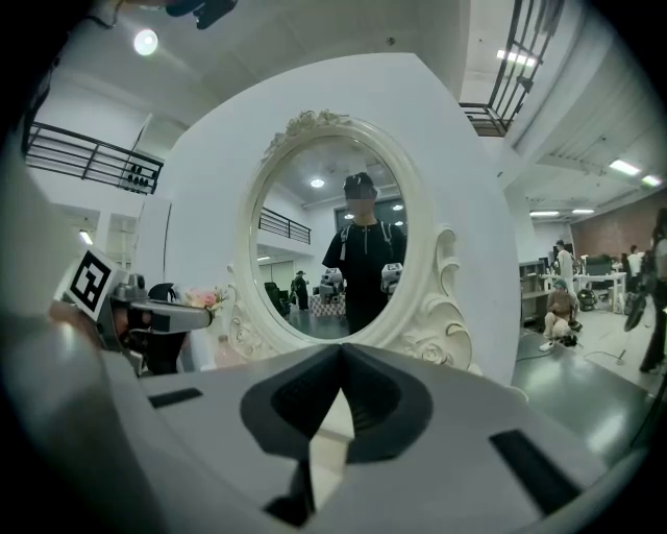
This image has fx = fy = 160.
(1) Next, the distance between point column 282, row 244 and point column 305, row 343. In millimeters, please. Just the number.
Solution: 290
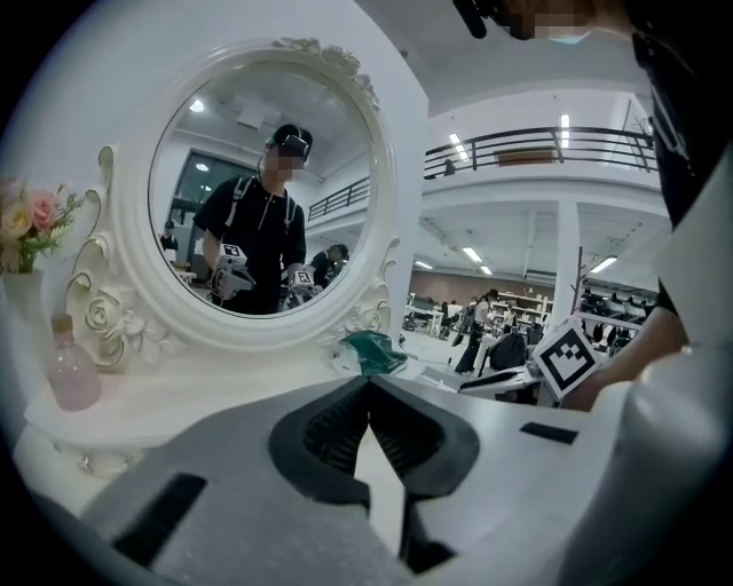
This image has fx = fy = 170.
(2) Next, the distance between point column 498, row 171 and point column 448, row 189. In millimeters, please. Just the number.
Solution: 822
